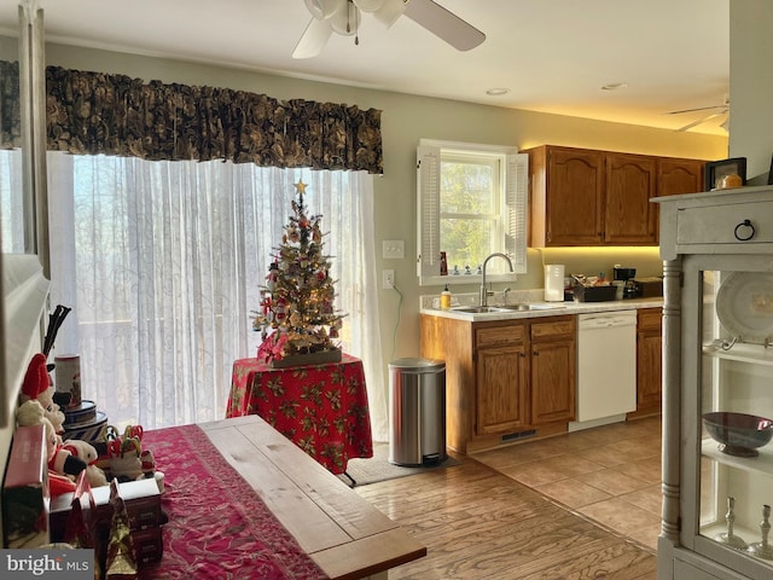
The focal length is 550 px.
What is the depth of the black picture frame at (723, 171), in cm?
203.8
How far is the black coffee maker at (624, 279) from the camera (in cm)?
523.4
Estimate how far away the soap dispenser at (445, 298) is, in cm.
430.9
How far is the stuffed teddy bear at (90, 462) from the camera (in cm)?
122.9
